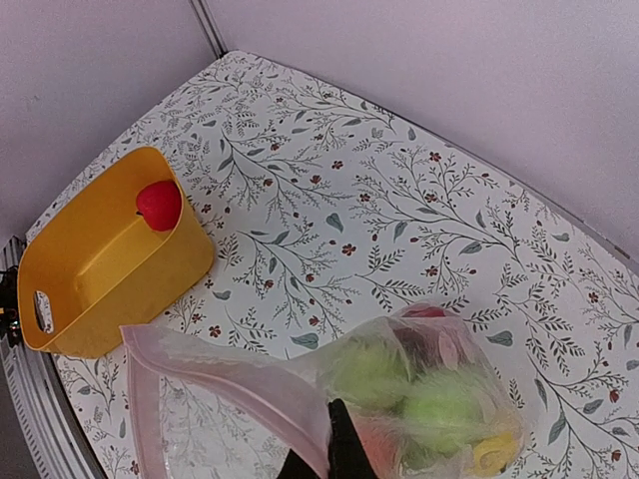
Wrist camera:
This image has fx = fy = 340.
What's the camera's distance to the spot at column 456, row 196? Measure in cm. Roughly 43.5 centimeters
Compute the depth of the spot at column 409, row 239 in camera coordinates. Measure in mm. Roughly 419 millimeters
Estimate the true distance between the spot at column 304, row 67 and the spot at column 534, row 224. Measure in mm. Roughly 518 millimeters
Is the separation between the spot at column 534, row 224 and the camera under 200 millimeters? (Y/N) N
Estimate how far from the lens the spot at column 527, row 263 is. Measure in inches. Roughly 14.6 inches
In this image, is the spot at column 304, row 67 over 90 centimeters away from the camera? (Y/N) N
